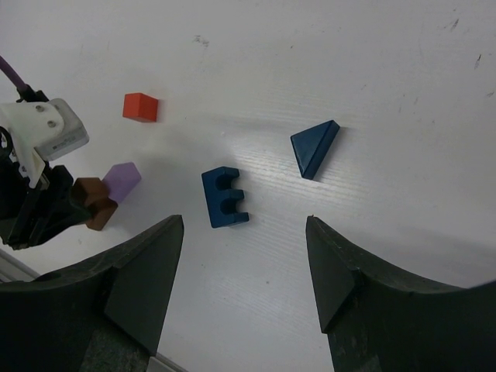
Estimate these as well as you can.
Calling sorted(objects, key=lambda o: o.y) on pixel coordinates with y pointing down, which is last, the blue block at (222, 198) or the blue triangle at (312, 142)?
the blue block

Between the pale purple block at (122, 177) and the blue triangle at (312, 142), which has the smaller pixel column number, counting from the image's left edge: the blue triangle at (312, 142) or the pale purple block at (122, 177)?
the pale purple block

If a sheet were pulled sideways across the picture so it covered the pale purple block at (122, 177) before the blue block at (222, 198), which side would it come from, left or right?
left

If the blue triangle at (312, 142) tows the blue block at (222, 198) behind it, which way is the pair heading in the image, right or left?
right

